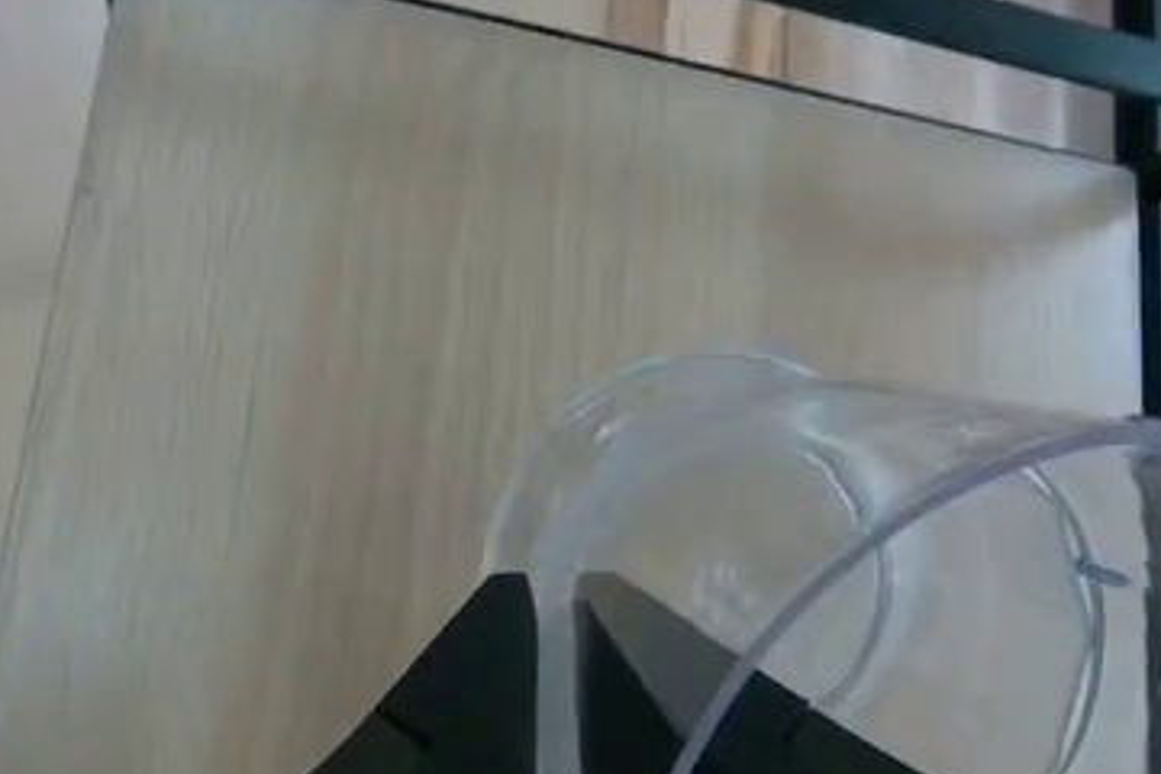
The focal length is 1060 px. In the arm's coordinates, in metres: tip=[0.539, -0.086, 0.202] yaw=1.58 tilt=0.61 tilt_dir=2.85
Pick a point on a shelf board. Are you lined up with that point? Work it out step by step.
Shelf board: pixel (330, 317)
Where the gripper would land if it went straight down: (374, 653)
Gap right in the image ≈ -0.024 m
Gap up in the image ≈ 0.050 m
Image right, in the arm's axes = (cos(yaw), sin(yaw)) = (cos(1.58), sin(1.58)) = (-0.009, 1.000)
Image up, in the arm's axes = (-sin(yaw), cos(yaw)) = (-1.000, -0.009)
Move = gap right × image right + gap up × image up = -0.024 × (-0.009, 1.000) + 0.050 × (-1.000, -0.009) = (-0.050, -0.024) m
Target = tip + move = (0.539, -0.086) + (-0.050, -0.024) = (0.489, -0.110) m
Length of the move = √((-0.050)² + (-0.024)²) = 0.055 m
Lined up (within 0.02 m)? 0.055 ≥ 0.02, so no
